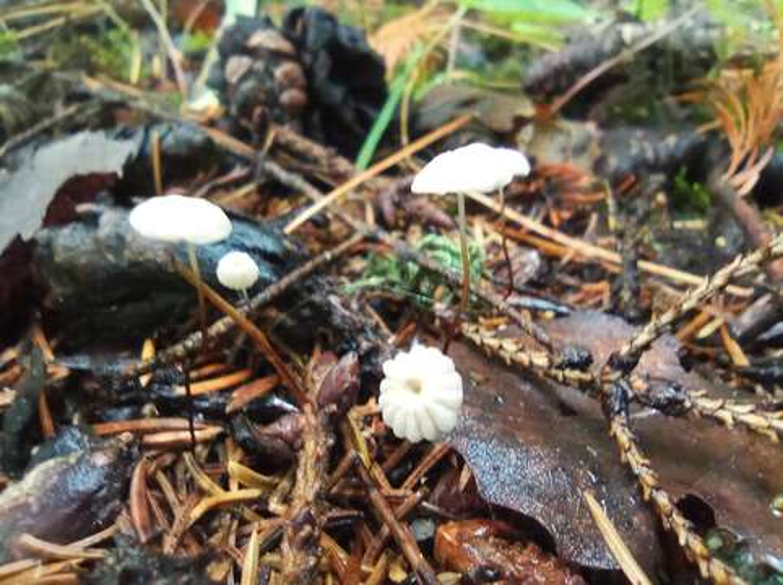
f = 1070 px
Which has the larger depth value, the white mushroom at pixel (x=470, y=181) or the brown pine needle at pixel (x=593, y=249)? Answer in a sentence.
That would be the brown pine needle.

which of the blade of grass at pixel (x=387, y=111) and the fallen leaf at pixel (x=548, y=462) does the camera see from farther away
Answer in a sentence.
The blade of grass lies farther out.

